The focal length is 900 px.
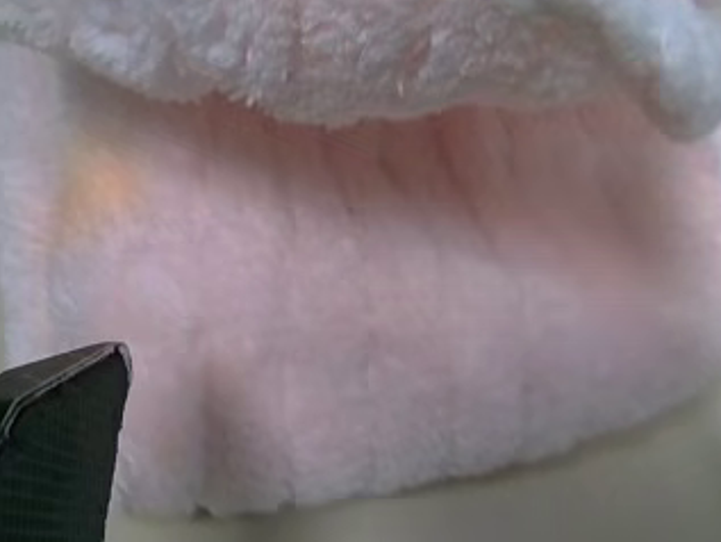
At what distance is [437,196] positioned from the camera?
0.167 m

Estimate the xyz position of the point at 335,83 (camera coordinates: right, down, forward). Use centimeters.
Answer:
(-0.3, -2.0, 9.8)

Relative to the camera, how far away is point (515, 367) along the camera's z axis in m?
0.150

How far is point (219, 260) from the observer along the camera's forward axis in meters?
0.153

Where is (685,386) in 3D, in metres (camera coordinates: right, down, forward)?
(0.057, 0.020, 0.156)

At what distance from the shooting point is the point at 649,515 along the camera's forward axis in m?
0.143

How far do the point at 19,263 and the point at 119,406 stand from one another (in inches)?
2.56

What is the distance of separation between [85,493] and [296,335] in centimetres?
6.4

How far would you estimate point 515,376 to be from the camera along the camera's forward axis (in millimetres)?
150

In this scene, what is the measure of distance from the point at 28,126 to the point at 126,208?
2.9cm

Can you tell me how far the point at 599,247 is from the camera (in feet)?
0.546

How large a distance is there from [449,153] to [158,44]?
0.282 feet

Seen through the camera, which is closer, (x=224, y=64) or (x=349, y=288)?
(x=224, y=64)

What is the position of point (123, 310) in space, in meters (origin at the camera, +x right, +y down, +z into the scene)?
(-0.039, 0.007, 0.147)

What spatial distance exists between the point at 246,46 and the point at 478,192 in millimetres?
82

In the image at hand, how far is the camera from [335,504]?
0.138 m

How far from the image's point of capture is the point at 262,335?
0.148 meters

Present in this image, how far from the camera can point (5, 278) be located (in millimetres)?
152

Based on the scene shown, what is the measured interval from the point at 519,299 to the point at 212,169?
0.059m

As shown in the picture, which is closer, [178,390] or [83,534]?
[83,534]
